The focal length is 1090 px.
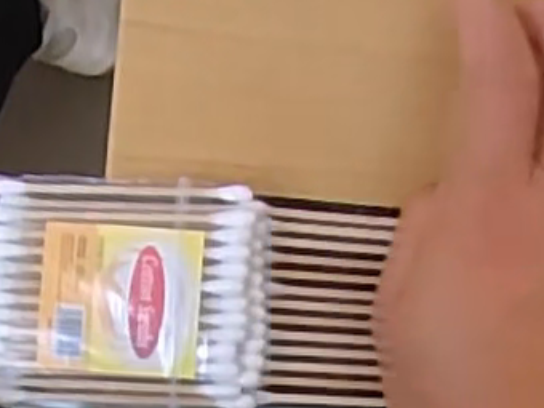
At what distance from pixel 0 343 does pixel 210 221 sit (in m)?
0.065

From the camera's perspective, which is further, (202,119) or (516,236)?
(202,119)

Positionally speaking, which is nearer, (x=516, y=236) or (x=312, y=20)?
(x=516, y=236)

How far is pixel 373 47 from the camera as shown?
0.306 metres

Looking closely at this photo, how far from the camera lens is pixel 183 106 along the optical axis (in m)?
0.300

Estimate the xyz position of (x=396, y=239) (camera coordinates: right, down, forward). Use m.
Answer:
(0.034, 0.010, 0.299)

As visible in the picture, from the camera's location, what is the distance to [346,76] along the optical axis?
0.305 metres

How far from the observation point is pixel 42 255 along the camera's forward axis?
289 mm

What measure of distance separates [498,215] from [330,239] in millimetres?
48

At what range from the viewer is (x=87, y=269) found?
28.8cm

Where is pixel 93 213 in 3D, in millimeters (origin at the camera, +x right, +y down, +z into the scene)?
(-48, 3, 290)

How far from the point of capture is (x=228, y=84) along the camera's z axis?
11.84 inches

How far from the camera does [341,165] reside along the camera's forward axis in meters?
0.303

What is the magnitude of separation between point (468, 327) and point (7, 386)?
0.406 feet

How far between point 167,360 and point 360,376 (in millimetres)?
53

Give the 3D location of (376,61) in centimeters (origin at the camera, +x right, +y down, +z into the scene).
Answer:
(2.9, -3.9, 30.6)

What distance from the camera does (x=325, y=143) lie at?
0.995 feet

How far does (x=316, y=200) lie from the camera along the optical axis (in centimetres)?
30.1

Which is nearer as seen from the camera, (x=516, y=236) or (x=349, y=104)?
(x=516, y=236)

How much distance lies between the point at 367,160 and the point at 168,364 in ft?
0.256

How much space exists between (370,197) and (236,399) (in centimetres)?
6.6
